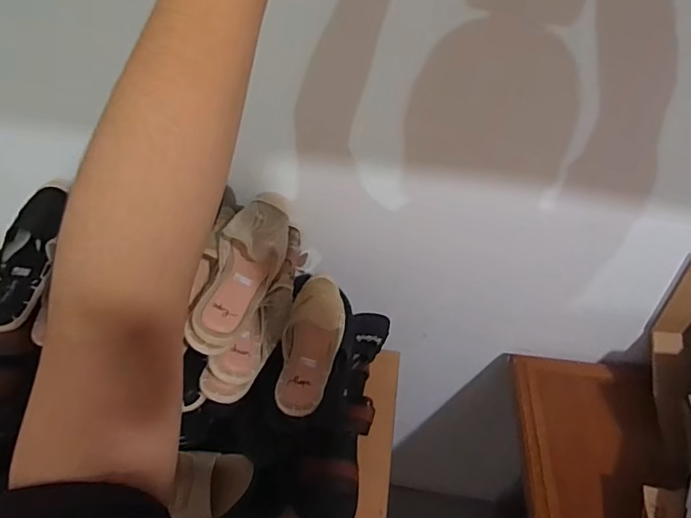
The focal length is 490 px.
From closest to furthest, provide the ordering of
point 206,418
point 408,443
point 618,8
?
point 618,8
point 206,418
point 408,443

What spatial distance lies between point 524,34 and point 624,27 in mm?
105

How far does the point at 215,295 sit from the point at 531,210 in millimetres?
465

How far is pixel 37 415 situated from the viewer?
24.0cm

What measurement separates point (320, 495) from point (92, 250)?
0.594m

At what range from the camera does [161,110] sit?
21.1 cm

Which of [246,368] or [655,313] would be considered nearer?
[246,368]

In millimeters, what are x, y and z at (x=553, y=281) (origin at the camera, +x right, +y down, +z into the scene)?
(346, 37, 814)

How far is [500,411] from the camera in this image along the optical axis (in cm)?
129.8

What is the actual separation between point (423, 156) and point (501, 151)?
10.4cm

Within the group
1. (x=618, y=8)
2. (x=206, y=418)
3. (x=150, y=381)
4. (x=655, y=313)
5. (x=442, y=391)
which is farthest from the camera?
(x=442, y=391)

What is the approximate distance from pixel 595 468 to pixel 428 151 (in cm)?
56.5

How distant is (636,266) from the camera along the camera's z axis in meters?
0.782

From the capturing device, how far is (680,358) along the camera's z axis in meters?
0.812

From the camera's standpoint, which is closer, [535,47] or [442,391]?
[535,47]

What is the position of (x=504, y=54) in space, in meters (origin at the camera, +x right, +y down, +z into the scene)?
(0.187, -0.241, 0.576)

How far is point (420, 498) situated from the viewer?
1296 mm

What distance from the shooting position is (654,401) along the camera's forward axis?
2.694ft

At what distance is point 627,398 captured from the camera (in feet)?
2.823

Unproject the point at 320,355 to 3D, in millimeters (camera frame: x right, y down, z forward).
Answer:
(-35, 136, 688)

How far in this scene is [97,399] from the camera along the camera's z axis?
237 millimetres

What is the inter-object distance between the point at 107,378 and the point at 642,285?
32.47 inches
